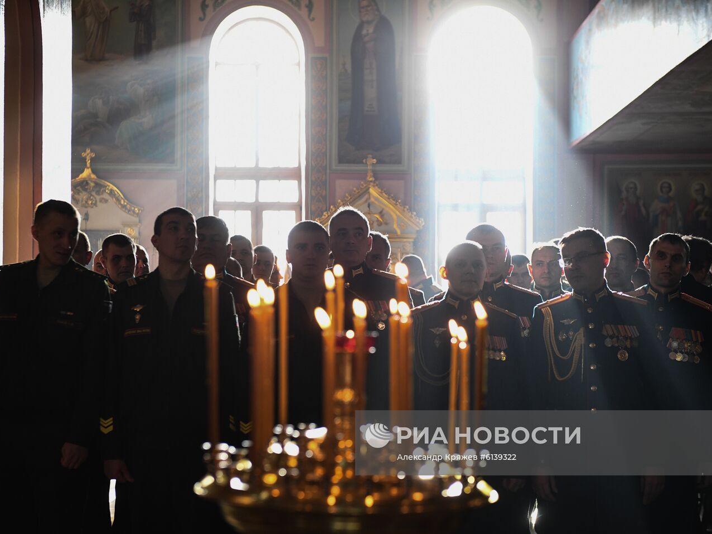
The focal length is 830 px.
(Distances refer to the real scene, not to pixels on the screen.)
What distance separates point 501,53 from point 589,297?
13.5 m

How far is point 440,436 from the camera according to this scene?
12.3ft

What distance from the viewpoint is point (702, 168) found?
15.0 metres

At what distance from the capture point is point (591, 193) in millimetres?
15333

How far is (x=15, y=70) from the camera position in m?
6.23

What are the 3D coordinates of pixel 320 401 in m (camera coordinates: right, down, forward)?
(-0.15, 0.57, 3.48)

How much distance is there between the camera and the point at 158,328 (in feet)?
12.0

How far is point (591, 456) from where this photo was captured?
387cm

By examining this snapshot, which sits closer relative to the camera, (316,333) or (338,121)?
(316,333)

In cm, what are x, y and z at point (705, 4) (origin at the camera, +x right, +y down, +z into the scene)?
(324, -244, 767)

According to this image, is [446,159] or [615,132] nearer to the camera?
[615,132]

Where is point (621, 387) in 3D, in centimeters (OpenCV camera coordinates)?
(124, 56, 386)

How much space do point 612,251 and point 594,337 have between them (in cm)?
194

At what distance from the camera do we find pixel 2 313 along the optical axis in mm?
3799

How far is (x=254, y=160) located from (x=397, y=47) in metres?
3.60

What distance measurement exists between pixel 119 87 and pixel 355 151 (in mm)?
4637

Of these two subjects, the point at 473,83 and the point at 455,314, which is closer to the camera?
the point at 455,314

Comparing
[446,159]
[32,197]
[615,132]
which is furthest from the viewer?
[446,159]

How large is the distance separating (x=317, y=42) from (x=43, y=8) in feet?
31.8

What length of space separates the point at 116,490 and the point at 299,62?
13.3 meters

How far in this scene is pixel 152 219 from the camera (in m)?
15.5

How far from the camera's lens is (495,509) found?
3839 millimetres

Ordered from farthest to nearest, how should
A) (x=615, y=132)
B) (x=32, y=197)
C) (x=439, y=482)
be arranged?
(x=615, y=132)
(x=32, y=197)
(x=439, y=482)
